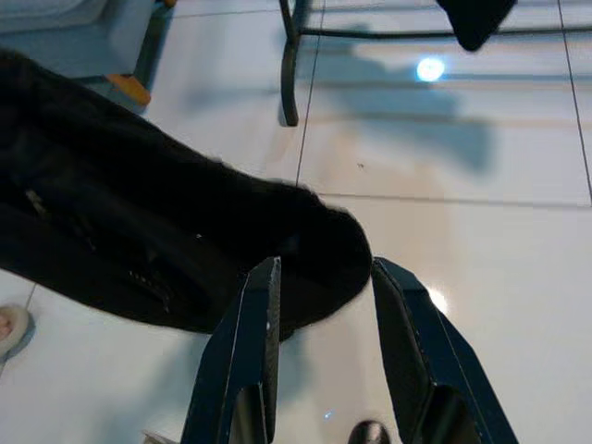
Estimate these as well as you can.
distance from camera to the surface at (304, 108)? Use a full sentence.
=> Measured from the camera, the surface at (304, 108) is 92.1 centimeters away.
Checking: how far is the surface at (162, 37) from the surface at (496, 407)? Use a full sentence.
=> The Euclidean distance from the surface at (162, 37) to the surface at (496, 407) measures 126.8 centimeters.
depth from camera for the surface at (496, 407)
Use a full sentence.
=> From the viewpoint of this photo, the surface at (496, 407) is 6.4 centimeters away.
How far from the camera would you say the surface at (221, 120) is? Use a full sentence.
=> In this image, the depth of the surface at (221, 120) is roughly 95.0 centimeters.
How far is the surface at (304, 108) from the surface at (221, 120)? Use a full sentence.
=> The distance from the surface at (304, 108) to the surface at (221, 120) is 21.4 centimeters.
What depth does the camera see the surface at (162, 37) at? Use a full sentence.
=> The distance from the camera to the surface at (162, 37) comes out to 111.1 centimeters.
